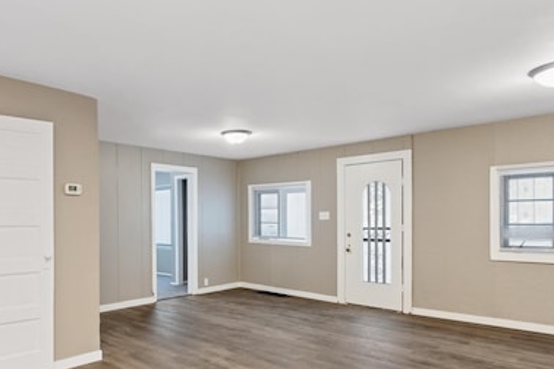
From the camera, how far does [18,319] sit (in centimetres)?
283

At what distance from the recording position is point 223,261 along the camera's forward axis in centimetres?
747

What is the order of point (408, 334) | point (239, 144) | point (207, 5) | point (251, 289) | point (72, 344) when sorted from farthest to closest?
point (251, 289)
point (239, 144)
point (408, 334)
point (72, 344)
point (207, 5)

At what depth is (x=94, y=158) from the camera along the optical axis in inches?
142

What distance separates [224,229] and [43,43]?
534cm

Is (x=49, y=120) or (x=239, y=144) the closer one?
(x=49, y=120)

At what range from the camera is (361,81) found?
3.77 meters

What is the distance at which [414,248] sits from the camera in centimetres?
589

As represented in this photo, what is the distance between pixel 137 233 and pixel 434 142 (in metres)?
4.37

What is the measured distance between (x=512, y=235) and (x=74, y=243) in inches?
194

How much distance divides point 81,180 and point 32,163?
1.60 ft

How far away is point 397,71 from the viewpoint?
356cm

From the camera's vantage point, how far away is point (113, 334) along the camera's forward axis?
169 inches

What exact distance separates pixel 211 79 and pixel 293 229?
428cm

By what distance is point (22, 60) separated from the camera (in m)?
2.80

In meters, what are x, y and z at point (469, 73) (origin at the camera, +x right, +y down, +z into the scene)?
(1.49, -0.86, 3.73)

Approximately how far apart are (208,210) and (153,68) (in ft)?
14.3

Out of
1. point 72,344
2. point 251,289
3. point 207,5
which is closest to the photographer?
point 207,5

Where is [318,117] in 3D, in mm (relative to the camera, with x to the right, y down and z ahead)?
(433, -742, 4972)

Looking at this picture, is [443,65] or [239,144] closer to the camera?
[443,65]

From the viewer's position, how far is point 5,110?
304 cm

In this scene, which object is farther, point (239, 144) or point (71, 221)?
point (239, 144)

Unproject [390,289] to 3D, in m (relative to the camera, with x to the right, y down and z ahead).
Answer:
(1.56, 1.52, 6.02)
